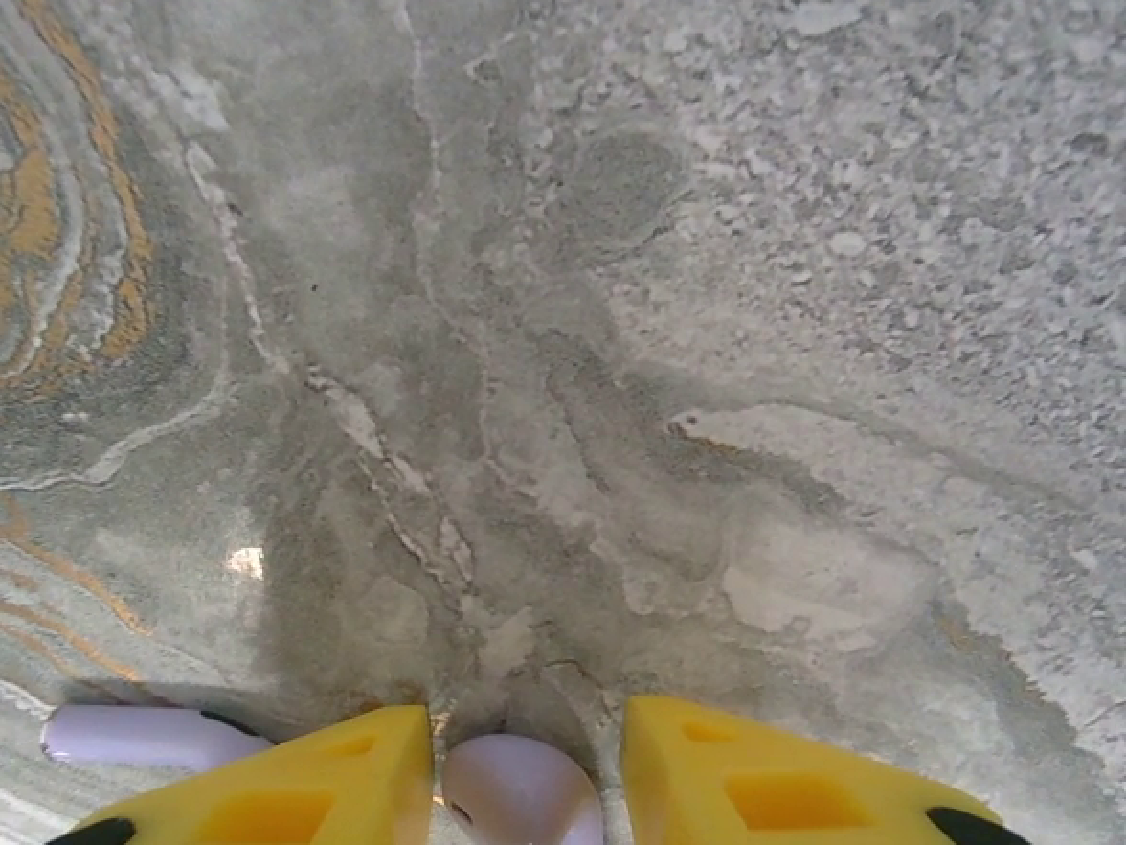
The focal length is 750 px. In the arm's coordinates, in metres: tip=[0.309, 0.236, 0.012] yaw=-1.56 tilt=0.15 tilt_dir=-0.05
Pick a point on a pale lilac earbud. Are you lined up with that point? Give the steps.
Pale lilac earbud: at (519, 796)
Going straight down, the gripper lands at: (528, 734)
Gap right in the picture ~ -0.001 m
Gap up in the picture ~ -0.001 m
Picture right, in the arm's axes = (cos(yaw), sin(yaw)) = (cos(-1.56), sin(-1.56)) = (0.011, -1.000)
Picture up, in the arm's axes = (-sin(yaw), cos(yaw)) = (1.000, 0.011)
Move = gap right * picture right + gap up * picture up = -0.001 * (0.011, -1.000) + (-0.001) * (1.000, 0.011) = (-0.001, 0.001) m
Goal = tip + move = (0.309, 0.236) + (-0.001, 0.001) = (0.308, 0.237) m
Distance to move = sqrt((-0.001)**2 + 0.001**2) = 0.001 m
Lined up (within 0.02 m)? 0.001 < 0.02, so yes
